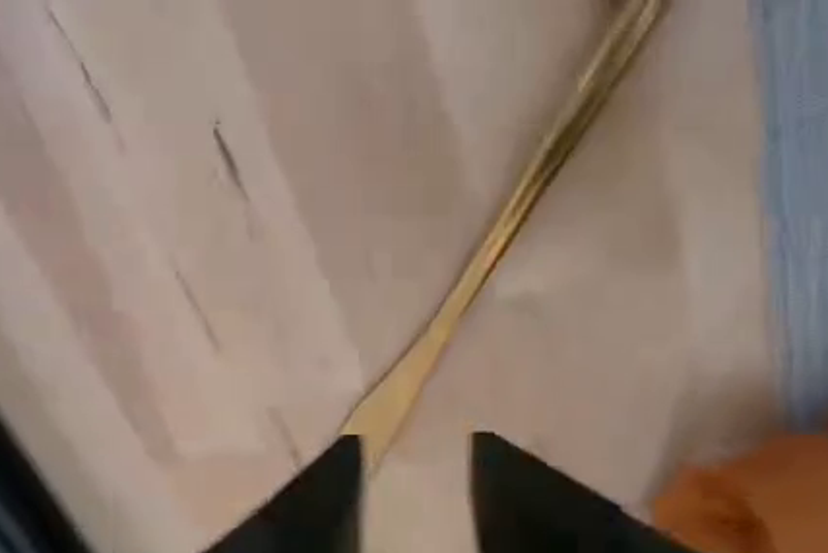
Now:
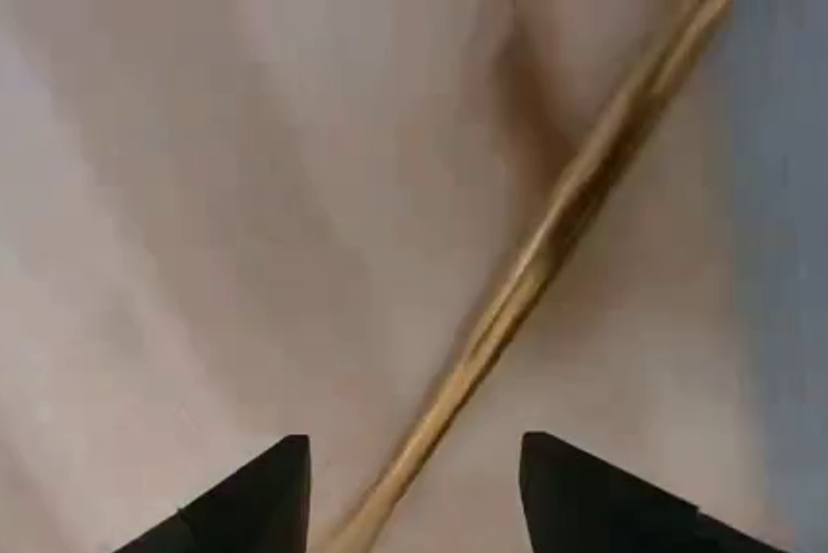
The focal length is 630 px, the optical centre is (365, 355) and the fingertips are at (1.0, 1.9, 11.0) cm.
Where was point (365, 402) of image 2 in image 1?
[434, 234]
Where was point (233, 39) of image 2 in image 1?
out of view
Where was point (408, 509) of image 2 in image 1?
[466, 329]
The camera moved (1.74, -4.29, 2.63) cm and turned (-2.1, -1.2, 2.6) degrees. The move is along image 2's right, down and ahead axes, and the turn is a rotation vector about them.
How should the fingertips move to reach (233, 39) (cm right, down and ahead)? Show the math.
In image 1: out of view, so can't triangulate
Depth by eye ≈ 10.1 cm
Right of the camera = (x - centre x) × depth / focal length = (233 - 365) × 10.1 / 630 = -2.1 cm
Down from the camera = (y - centre y) × depth / focal length = (39 - 355) × 10.1 / 630 = -5.1 cm
Offset = (right, down, depth) - fingertips = (-2.1, -5.1, 10.1) - (1.0, 1.9, 11.0) = (-3.1, -7.0, -0.9) cm
Would closing now pinch that exact spot? no
